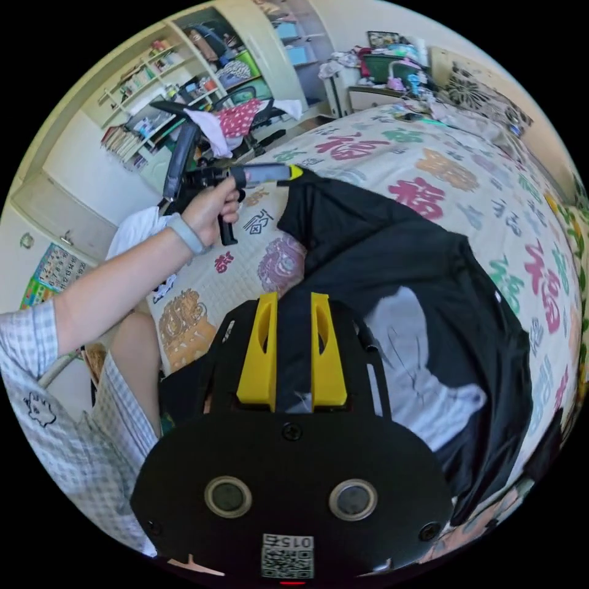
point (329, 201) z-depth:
27.8 centimeters
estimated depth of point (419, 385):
17.5 centimeters
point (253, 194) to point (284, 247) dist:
22.3 centimeters
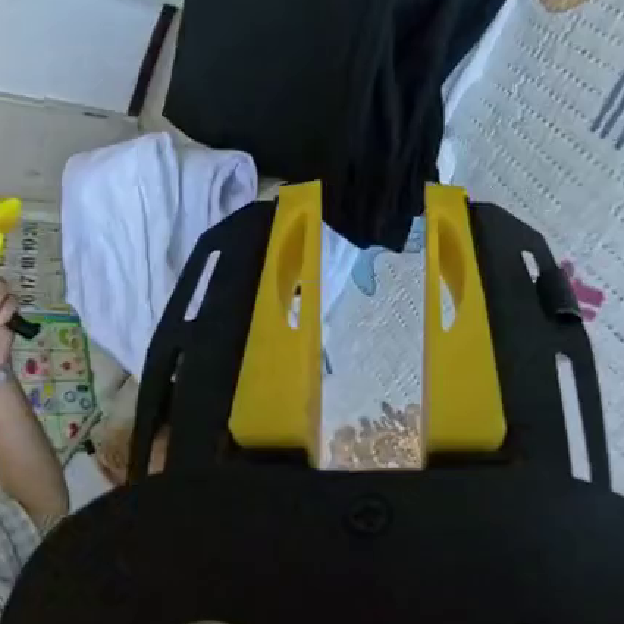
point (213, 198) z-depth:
22.9 centimeters
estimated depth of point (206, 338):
8.2 centimeters
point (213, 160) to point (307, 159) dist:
5.6 centimeters
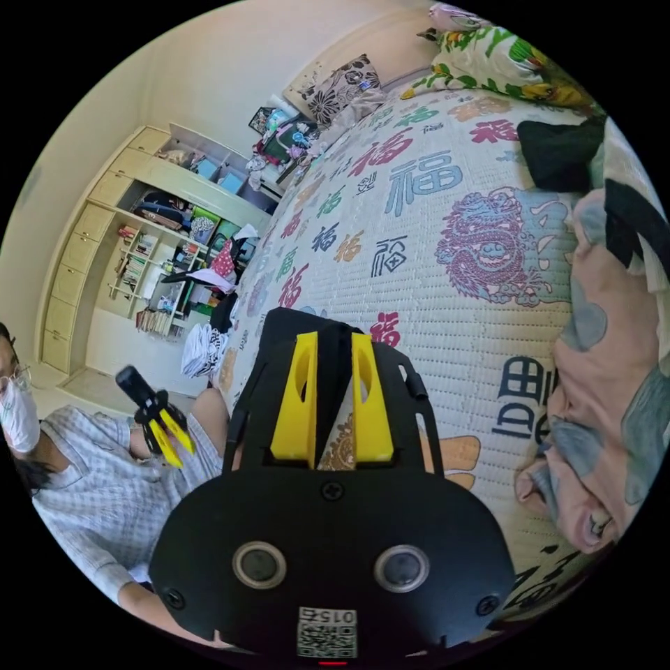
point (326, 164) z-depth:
68.4 centimeters
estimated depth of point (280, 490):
4.4 centimeters
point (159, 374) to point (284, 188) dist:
295.1 centimeters
